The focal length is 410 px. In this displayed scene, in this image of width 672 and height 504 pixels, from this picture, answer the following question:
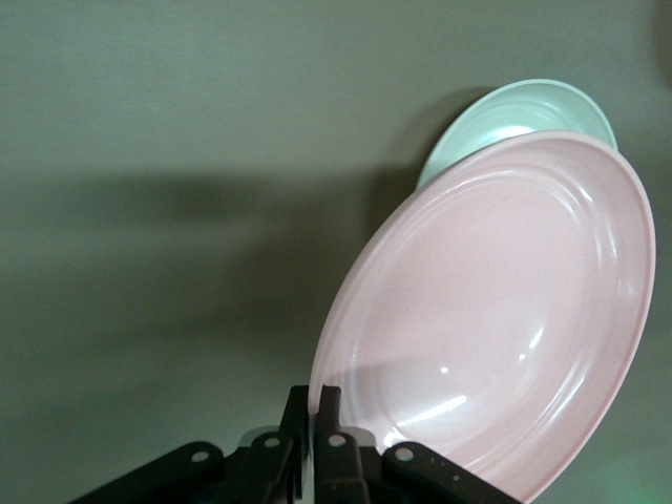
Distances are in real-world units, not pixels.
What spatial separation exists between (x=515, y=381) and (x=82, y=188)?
25.5cm

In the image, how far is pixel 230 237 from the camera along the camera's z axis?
0.874 feet

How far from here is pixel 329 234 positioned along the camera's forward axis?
0.29 metres

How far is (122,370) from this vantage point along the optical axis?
269 mm

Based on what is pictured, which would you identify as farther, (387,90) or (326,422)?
(387,90)

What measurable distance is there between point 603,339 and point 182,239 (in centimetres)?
24.1

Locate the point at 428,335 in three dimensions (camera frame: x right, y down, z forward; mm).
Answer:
(37, 33, 170)

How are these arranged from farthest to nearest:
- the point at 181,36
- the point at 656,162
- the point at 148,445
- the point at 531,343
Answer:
the point at 656,162
the point at 148,445
the point at 181,36
the point at 531,343

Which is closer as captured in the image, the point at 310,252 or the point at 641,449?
the point at 310,252

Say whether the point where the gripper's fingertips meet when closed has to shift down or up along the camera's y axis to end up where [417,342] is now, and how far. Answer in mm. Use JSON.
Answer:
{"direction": "up", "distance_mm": 26}

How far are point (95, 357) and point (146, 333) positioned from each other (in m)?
0.04

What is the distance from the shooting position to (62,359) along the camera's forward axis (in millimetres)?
255

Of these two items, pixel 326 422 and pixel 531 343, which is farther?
pixel 531 343

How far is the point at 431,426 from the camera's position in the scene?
18.6 cm

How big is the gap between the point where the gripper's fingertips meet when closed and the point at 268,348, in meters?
0.14

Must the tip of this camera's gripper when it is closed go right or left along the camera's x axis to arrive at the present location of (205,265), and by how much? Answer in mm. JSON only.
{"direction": "left", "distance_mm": 78}

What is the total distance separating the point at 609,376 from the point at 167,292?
0.26 meters

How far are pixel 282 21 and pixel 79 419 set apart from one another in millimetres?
287

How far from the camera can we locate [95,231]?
24.0 cm

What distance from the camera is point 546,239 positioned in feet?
0.56

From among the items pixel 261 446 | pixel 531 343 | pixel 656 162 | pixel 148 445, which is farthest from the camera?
pixel 656 162

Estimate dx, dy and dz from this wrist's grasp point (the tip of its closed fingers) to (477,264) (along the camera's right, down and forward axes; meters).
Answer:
(0.067, -0.059, 0.002)

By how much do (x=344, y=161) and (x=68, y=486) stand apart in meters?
0.30

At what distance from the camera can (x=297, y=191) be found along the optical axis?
27.1 centimetres

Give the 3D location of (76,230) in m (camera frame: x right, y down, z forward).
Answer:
(-0.154, -0.015, 0.237)

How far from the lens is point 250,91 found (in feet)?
0.80

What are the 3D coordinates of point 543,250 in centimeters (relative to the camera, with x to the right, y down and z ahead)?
(8.8, -0.3, 17.4)
